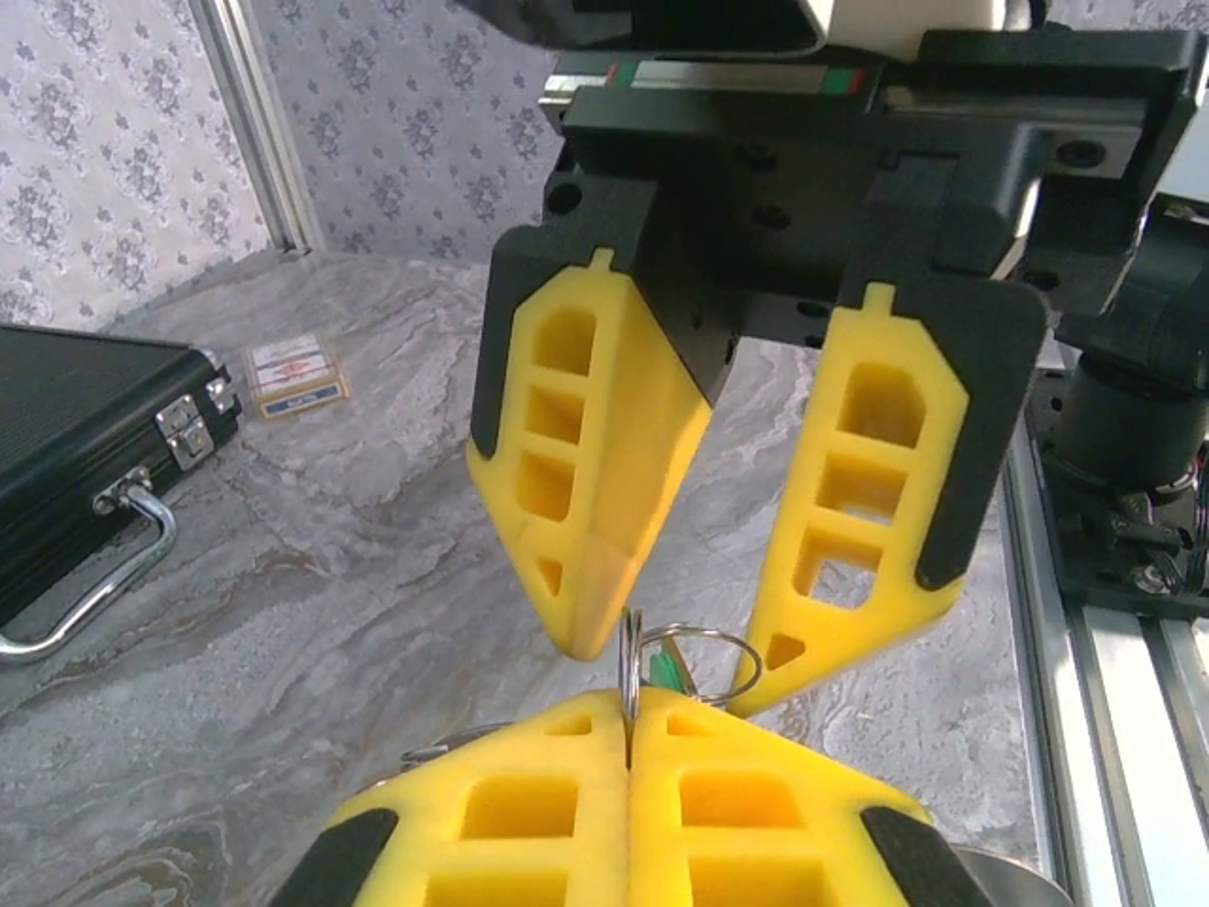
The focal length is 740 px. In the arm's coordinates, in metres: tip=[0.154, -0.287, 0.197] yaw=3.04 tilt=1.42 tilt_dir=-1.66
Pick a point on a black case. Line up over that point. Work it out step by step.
Black case: pixel (82, 395)
Spot straight below the gripper: below the image
Gap right in the image ≈ -0.313 m
Gap up in the image ≈ 0.304 m
Image right, in the arm's axes = (cos(yaw), sin(yaw)) = (cos(3.04), sin(3.04)) = (-0.995, 0.101)
Image up, in the arm's axes = (-sin(yaw), cos(yaw)) = (-0.101, -0.995)
Move = gap right · image right + gap up · image up = -0.313 · (-0.995, 0.101) + 0.304 · (-0.101, -0.995) = (0.281, -0.334) m
New position = tip + move = (0.154, -0.287) + (0.281, -0.334) = (0.435, -0.621) m
Distance to move = √(0.281² + (-0.334)²) = 0.436 m
Lined up before moving (within 0.02 m)? 0.436 ≥ 0.02, so no
